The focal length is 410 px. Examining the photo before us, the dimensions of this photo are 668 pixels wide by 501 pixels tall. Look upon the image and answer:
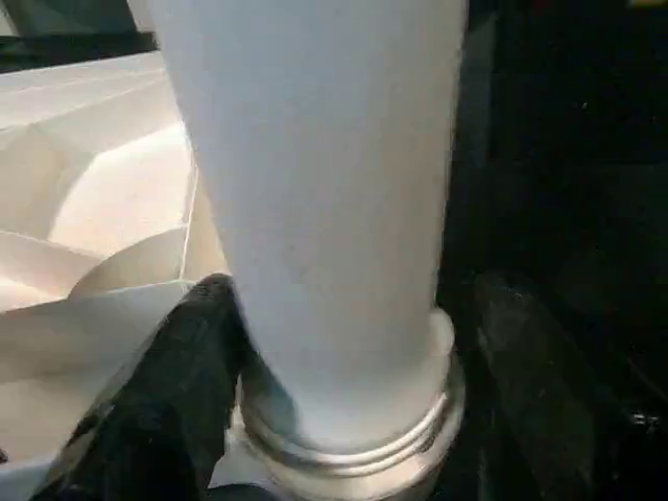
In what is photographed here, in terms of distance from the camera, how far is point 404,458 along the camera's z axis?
0.079 meters

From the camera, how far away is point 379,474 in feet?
0.256

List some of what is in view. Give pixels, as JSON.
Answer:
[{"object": "leg", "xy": [324, 209]}]
